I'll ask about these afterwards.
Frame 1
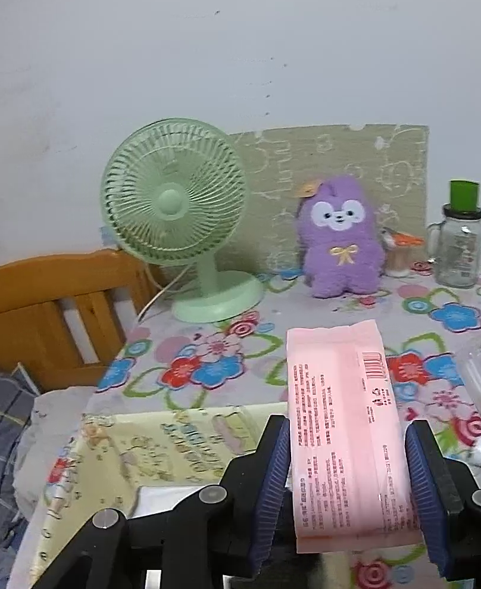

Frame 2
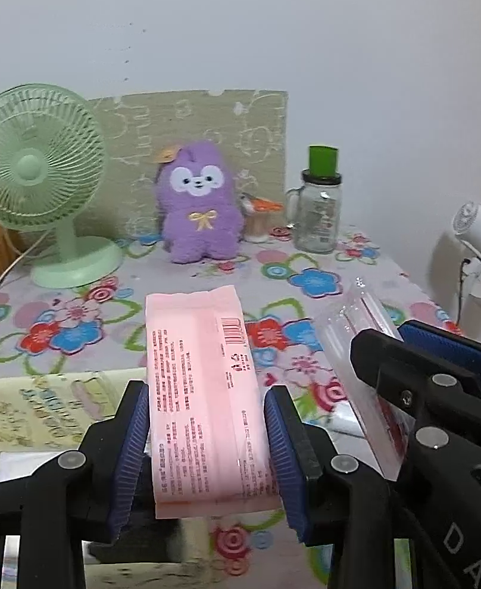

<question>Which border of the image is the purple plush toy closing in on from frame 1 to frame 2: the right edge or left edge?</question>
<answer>left edge</answer>
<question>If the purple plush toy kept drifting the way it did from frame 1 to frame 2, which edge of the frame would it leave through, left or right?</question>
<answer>left</answer>
